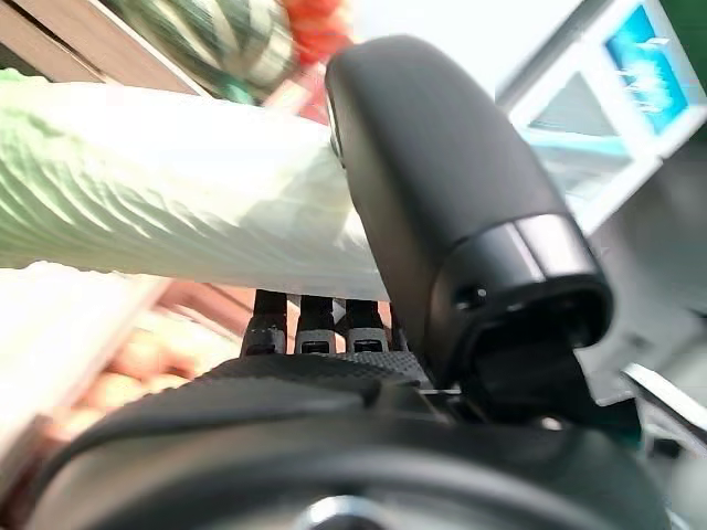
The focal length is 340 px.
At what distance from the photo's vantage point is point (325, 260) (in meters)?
0.121

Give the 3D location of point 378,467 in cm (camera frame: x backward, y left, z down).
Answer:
(-4.3, -0.4, 2.7)

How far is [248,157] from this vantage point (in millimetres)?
119

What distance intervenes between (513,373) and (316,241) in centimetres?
7.8

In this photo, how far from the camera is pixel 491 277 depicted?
0.153 ft

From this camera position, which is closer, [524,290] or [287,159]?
[524,290]

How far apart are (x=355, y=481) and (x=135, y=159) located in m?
0.122

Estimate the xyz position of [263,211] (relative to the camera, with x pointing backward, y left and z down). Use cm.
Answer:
(-11.7, 3.0, -1.6)

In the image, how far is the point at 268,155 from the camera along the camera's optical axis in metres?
0.119

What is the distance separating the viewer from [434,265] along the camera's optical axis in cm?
5.1

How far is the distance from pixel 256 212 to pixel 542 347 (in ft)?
0.310

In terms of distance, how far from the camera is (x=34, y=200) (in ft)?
0.382

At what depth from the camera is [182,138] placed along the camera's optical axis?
119 millimetres

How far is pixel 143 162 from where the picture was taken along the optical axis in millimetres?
116

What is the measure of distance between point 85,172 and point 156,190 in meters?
0.025

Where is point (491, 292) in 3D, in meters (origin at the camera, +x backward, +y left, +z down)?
(-0.046, -0.020, 0.005)

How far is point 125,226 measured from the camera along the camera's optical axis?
120 millimetres

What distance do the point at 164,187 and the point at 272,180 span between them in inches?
1.47

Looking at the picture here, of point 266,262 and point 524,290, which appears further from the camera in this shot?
point 266,262

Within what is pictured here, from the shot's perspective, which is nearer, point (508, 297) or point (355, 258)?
point (508, 297)

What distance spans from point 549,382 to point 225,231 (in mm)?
105
